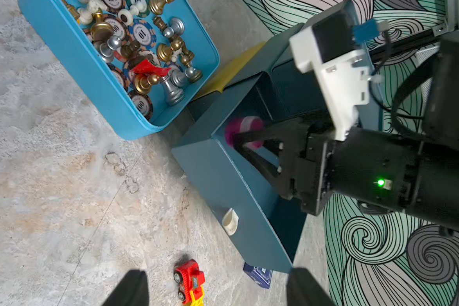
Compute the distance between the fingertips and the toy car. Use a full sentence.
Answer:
From the fingertips, the distance to the toy car comes to 0.267 meters.
